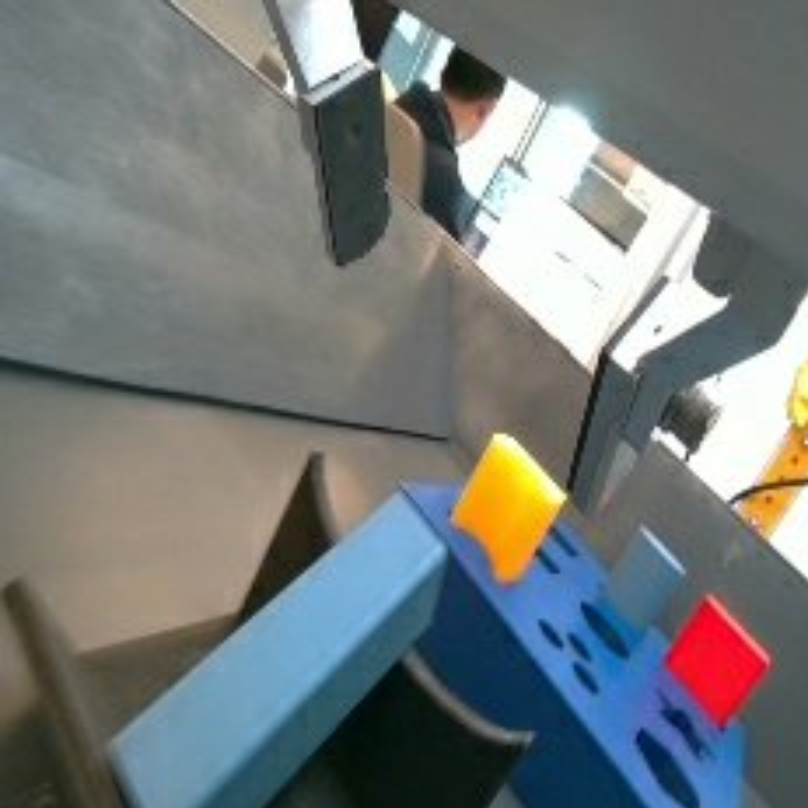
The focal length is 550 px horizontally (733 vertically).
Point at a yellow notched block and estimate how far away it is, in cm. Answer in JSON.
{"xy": [508, 501], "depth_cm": 34.3}
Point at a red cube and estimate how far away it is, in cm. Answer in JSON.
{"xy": [715, 655], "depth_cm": 39.8}
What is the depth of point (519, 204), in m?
2.64
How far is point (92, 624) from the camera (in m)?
0.20
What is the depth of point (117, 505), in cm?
25.0
